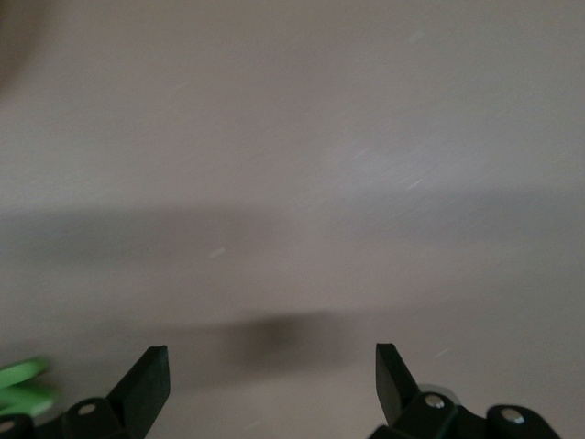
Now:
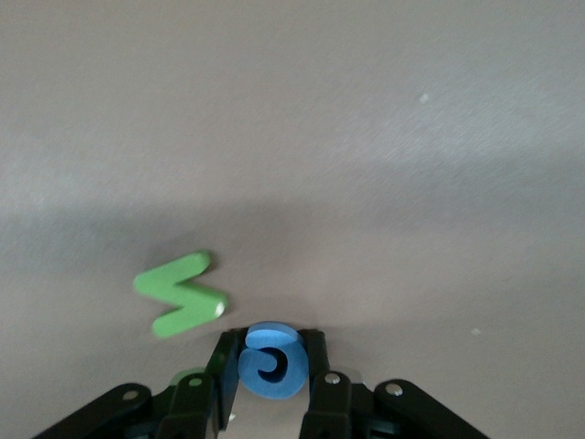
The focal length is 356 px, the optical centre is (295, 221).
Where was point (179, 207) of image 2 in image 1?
[18, 323]
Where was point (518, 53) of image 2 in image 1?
[288, 224]
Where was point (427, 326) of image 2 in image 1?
[214, 422]
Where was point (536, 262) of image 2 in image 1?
[298, 376]
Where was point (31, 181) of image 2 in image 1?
out of view
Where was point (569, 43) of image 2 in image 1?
[325, 220]
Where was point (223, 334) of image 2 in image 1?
on the gripper
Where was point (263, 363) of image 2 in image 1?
out of view
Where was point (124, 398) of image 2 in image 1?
on the gripper
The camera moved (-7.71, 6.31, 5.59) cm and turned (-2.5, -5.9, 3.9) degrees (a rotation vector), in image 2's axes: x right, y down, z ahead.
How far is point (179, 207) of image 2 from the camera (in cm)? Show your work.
In image 1: (18, 323)
Lens distortion: small
With the camera's turn undone = (18, 323) rotated by (2.5, 5.9, -3.9) degrees = (82, 316)
Parallax in y = 316 - 207 = 109 px
Pixels from centre = 316 - 221 = 95 px
Depth = (focal length · move down - pixels from centre · move ahead) / parallax = (356 · 6.31 - 95 · 5.59) / 109 = (2246.36 - 531.05) / 109 = 1715.31 / 109 = 15.7 cm
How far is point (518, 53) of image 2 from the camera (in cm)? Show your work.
In image 1: (288, 224)
Lens distortion: small
With the camera's turn undone = (288, 224) rotated by (2.5, 5.9, -3.9) degrees = (324, 208)
Parallax in x = 324 - 518 = -194 px
Pixels from centre = 324 - 295 = 29 px
Depth = (focal length · move right - pixels from centre · move ahead) / parallax = (356 · (-7.71) - 29 · 5.59) / (-194) = (-2744.76 - 162.11) / (-194) = -2906.87 / (-194) = 15.0 cm
